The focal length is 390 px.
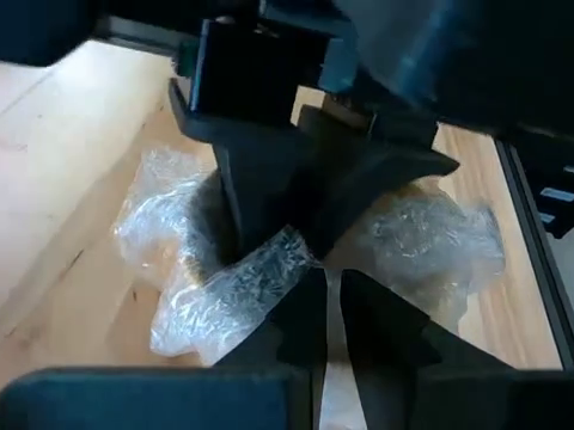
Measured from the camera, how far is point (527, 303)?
0.761 feet

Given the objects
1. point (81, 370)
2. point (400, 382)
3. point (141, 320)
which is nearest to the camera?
point (81, 370)

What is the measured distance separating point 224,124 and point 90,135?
20.3 centimetres

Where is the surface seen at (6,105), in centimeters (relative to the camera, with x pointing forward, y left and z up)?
(27.3, 19.4, 7.6)

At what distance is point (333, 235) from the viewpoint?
0.122 meters

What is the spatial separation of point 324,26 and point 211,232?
0.070 metres

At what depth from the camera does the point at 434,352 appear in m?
0.061

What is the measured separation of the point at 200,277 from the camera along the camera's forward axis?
0.396 ft

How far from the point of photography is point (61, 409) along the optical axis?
0.116 ft

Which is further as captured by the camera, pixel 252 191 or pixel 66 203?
pixel 66 203

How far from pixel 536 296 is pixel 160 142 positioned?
26.7cm

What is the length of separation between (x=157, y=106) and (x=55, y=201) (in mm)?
107

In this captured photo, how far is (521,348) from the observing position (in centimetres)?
21.2

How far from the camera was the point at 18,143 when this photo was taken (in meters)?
0.252

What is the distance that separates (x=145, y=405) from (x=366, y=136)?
0.090 meters

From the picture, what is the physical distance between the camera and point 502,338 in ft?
0.705

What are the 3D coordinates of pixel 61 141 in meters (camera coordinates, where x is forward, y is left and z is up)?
(0.259, 0.149, 0.049)

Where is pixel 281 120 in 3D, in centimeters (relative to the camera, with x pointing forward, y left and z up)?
(10.6, 0.1, 2.6)

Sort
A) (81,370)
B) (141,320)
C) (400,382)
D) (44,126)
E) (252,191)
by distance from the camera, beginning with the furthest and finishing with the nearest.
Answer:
(44,126), (141,320), (252,191), (400,382), (81,370)

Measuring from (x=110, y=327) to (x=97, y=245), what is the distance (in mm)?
50

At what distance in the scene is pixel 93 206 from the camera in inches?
9.08

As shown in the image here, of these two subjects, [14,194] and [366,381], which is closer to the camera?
[366,381]

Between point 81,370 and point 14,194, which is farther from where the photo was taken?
point 14,194
